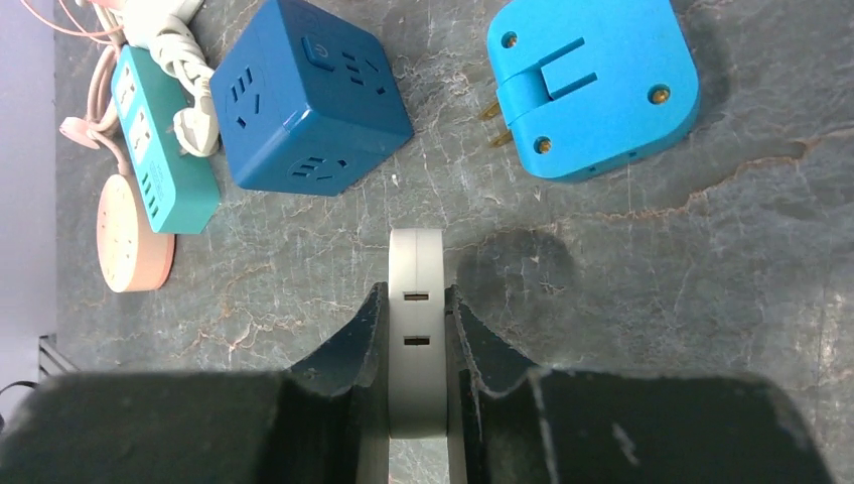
Scanning the photo from the right edge inward, does the light blue adapter near (594, 86) show up earlier than the plug near (416, 257)? yes
Were the light blue adapter near (594, 86) swapped with the blue cube near (307, 96), would the light blue adapter near (594, 86) move toward the left side of the frame? yes
